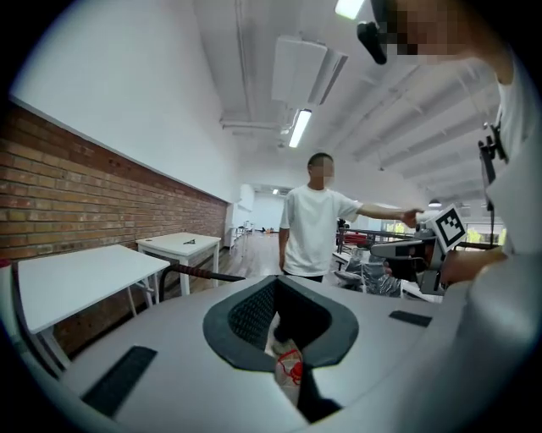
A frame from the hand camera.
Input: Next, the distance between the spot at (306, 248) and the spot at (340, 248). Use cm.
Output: Approximately 370.0 cm.
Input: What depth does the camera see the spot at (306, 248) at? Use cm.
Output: Approximately 80.4 cm.
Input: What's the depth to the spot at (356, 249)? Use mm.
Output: Approximately 2190 mm.
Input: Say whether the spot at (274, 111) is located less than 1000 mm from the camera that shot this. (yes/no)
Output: No.
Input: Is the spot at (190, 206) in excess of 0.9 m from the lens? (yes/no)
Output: Yes.
